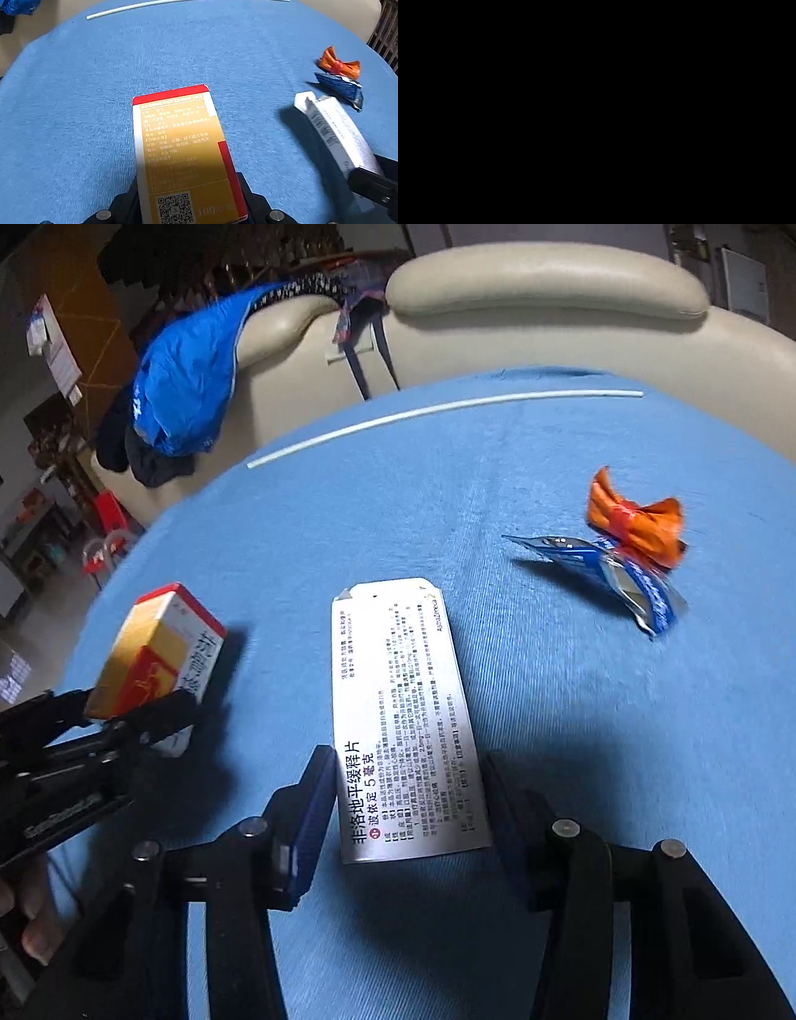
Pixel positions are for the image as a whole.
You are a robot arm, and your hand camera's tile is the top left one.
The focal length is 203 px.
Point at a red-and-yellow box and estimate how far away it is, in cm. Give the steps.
Pixel: (184, 159)
Endpoints: (136, 170), (228, 152)
Apparent size = √((228 − 136)² + (170 − 152)²) = 94 px
Actual size ≈ 4.6 cm
Distance = focal length × actual size ÷ apparent size = 203 × 4.6 ÷ 94 = 9.9 cm
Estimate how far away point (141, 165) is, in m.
0.10
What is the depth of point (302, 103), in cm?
15.5
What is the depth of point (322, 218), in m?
0.13
